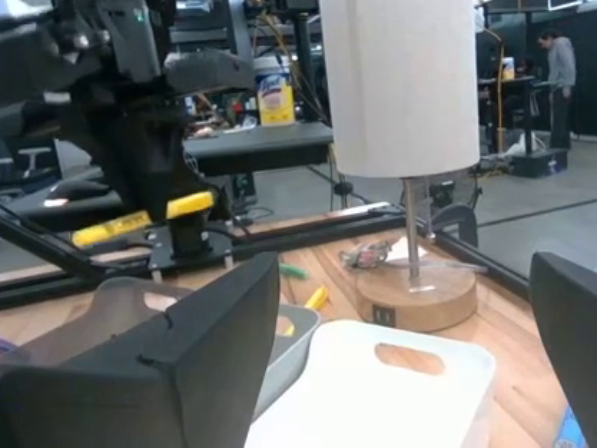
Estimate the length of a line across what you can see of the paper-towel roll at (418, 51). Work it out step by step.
Physical size ≈ 13.8 cm
Opposite edges: (326, 56), (474, 49)
Apparent size = √((474 − 326)² + (56 − 49)²) = 148 px
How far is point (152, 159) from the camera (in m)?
0.317
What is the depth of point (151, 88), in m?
0.311
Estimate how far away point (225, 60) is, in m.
0.297
